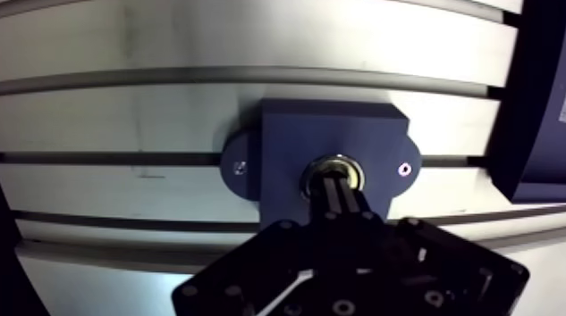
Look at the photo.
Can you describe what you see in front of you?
My black gripper is over a dark blue block with a rounded tab on each side and a shiny metal ring in the middle. The block sits on a pale metal surface with long parallel grooves. Part of another dark blue object shows at the right edge.
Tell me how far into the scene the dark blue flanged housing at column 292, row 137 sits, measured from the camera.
0.166 m
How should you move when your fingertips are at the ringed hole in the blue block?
Slowly, straight and well centred.
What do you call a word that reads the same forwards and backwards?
A palindrome.
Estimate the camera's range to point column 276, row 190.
0.179 m
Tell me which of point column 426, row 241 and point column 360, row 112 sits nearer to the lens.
Point column 426, row 241
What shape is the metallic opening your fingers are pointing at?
It is round, like a ring.
